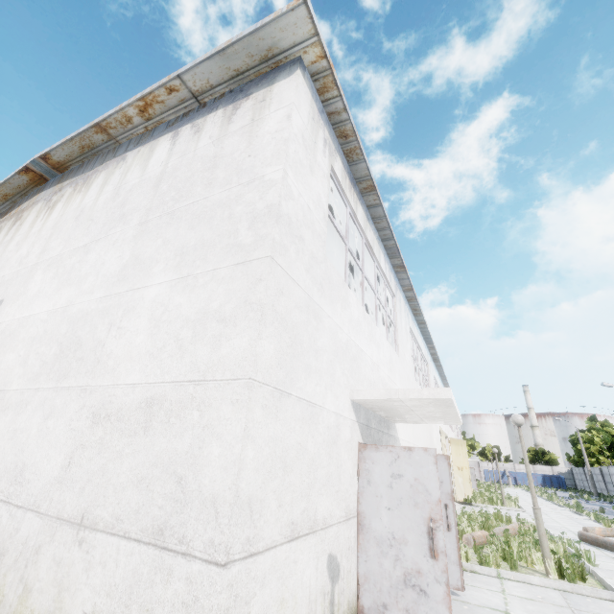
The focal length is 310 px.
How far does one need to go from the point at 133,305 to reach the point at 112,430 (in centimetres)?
161

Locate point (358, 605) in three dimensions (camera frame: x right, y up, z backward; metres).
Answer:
(0.69, -4.01, -4.12)

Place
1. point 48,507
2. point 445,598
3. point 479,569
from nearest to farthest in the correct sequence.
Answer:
point 48,507 < point 445,598 < point 479,569

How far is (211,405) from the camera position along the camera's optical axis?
2826mm

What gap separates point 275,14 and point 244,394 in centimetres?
561

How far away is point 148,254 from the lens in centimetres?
455

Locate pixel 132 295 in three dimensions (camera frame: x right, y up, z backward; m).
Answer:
(-2.42, 0.17, -4.26)

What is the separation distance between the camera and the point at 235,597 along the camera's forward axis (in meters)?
2.24

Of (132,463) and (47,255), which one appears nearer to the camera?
(132,463)

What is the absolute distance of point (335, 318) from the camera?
4.85 metres

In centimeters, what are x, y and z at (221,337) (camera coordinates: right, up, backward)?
(-88, -31, -314)

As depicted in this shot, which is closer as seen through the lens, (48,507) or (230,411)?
(230,411)

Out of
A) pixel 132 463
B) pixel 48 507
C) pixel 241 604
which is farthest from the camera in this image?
pixel 48 507

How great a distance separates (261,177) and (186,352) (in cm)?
244

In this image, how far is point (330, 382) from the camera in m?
4.33

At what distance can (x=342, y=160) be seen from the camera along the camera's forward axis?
259 inches

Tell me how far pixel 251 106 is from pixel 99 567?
616 centimetres

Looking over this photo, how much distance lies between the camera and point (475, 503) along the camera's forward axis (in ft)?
66.4

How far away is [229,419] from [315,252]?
2.65 meters

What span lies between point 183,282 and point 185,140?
3.47m

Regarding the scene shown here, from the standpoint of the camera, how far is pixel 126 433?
3.17 meters

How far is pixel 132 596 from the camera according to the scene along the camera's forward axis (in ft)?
7.81

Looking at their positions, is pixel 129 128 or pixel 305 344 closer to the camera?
pixel 305 344
